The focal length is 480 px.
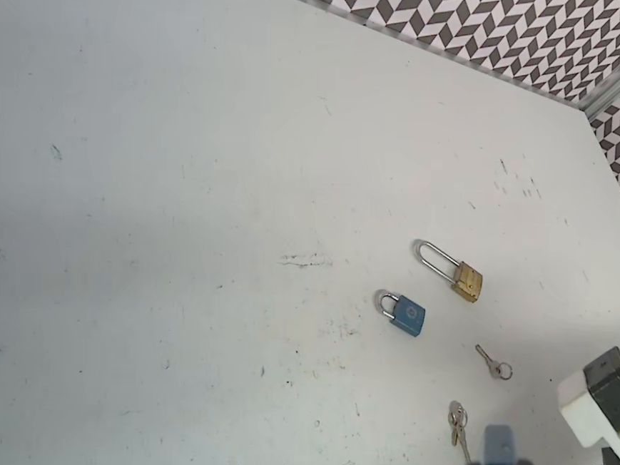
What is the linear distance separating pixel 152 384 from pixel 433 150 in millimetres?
335

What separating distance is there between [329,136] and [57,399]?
0.263m

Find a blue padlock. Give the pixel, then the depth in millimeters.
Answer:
[407, 314], 383 millimeters

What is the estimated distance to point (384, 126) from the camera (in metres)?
0.494

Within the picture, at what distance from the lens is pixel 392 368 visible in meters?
0.368

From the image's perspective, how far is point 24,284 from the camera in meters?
0.313

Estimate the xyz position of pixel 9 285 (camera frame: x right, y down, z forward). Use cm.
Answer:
(-13.9, 2.4, 31.0)

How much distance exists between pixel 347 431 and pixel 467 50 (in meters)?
0.526

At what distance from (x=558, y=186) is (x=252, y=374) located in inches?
18.83

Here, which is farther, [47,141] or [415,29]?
[415,29]

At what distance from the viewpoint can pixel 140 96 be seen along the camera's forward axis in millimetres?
396

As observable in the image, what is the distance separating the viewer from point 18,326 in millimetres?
303

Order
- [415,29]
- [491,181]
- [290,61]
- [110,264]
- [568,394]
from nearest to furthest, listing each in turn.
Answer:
[568,394]
[110,264]
[290,61]
[491,181]
[415,29]

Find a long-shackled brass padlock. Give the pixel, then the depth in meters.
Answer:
(464, 280), 0.423 meters

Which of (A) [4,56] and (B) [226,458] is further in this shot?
(A) [4,56]

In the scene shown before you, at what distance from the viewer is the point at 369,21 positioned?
1.958 feet

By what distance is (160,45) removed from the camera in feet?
1.390

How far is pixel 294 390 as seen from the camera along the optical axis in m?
0.334

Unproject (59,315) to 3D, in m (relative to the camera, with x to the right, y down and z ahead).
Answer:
(-0.119, 0.040, 0.311)
